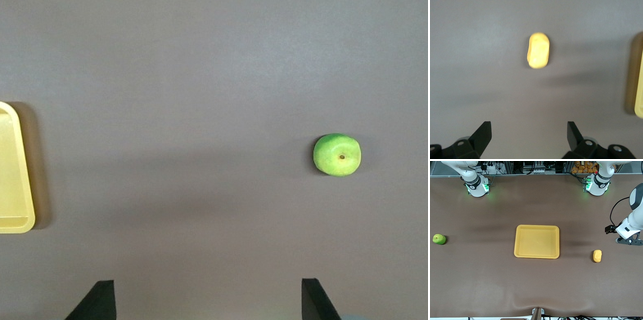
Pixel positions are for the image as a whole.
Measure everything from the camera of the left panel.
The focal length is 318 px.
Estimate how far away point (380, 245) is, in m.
0.651
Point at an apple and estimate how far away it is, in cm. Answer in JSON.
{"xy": [337, 155], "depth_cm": 54.8}
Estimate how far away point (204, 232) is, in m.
0.661
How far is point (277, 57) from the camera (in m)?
0.580
